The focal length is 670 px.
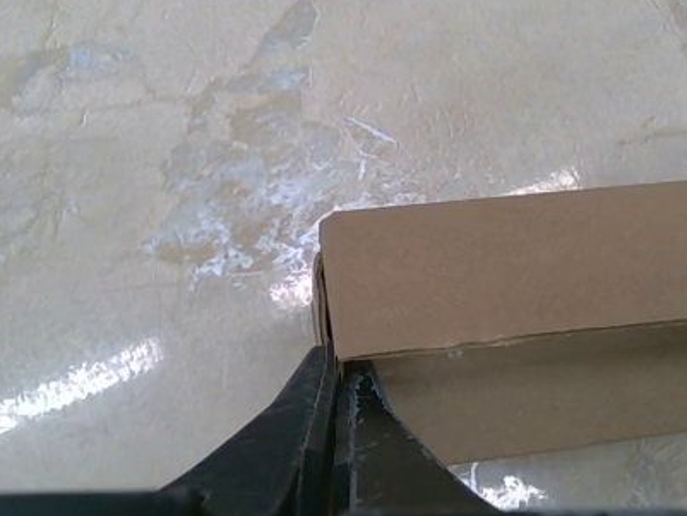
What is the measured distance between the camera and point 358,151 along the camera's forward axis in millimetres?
254

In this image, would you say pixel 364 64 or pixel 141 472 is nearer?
pixel 141 472

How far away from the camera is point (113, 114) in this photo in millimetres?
254

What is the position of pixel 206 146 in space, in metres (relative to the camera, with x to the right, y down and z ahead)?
(-0.051, -0.042, 0.253)

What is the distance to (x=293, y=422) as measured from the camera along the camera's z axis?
102 mm

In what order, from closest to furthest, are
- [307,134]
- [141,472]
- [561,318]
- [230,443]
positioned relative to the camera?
[230,443] < [561,318] < [141,472] < [307,134]

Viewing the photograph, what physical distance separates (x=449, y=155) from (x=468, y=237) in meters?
0.112

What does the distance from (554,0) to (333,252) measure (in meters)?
0.182

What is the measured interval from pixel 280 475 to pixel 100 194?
192 millimetres

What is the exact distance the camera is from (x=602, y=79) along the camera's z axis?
0.262 m

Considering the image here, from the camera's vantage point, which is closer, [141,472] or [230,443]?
[230,443]

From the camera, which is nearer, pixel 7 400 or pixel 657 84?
pixel 7 400

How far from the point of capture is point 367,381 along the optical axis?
12.2 centimetres

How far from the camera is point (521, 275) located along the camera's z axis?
147 mm

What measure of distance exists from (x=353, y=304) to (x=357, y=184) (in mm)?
115

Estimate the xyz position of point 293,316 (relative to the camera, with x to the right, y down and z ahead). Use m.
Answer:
(-0.018, 0.021, 0.243)

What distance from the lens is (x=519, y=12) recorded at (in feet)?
0.873

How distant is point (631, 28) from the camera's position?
267 millimetres

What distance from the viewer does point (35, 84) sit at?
10.04 inches

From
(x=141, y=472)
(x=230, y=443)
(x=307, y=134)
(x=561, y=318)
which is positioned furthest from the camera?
(x=307, y=134)

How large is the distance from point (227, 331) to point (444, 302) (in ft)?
0.386

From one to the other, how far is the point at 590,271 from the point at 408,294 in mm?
42

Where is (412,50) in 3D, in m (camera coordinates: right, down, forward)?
(0.027, -0.082, 0.262)
